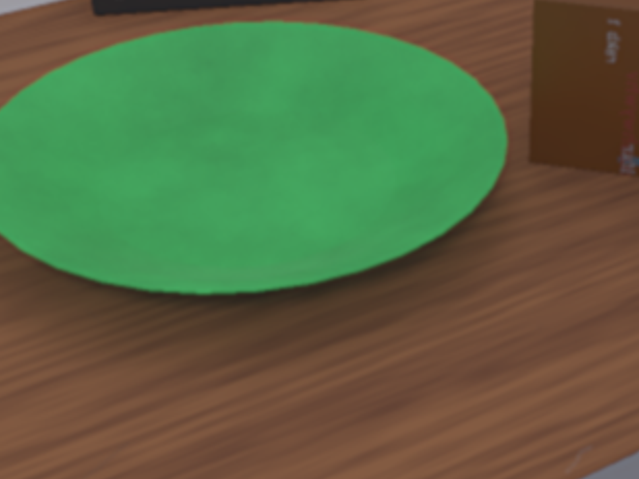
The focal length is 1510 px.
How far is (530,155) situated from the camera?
60.1cm

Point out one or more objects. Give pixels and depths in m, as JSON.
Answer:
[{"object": "plate", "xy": [238, 157], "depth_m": 0.610}]

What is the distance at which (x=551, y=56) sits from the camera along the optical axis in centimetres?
57.3

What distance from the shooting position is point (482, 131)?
0.584 m

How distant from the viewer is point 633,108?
57.4cm

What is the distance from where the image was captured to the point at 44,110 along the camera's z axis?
617 millimetres

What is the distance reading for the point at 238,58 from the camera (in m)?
0.655

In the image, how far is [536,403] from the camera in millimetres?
481

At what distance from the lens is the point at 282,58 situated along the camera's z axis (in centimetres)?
65.4
